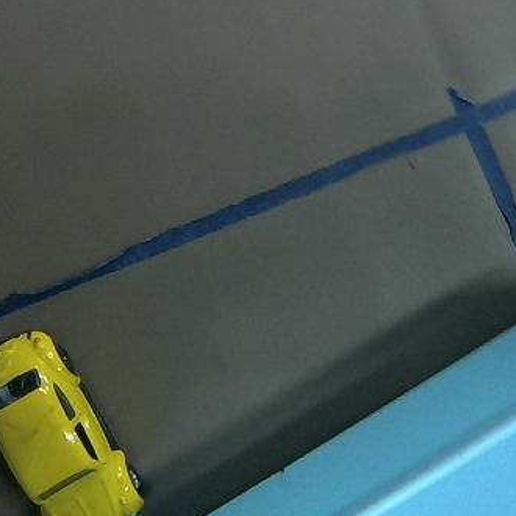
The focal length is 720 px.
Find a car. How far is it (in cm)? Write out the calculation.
Pixel: (63, 457)
Edge pixels: (9, 465), (97, 414)
Apparent size = sqrt((97 - 9)**2 + (465 - 414)**2) = 102 px
Real size ~ 4.7 cm
Depth = focal length * real size / apparent size = 720 * 4.7 / 102 = 33.2 cm
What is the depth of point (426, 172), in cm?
38.0
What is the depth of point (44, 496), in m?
0.33
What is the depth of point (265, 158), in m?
0.38
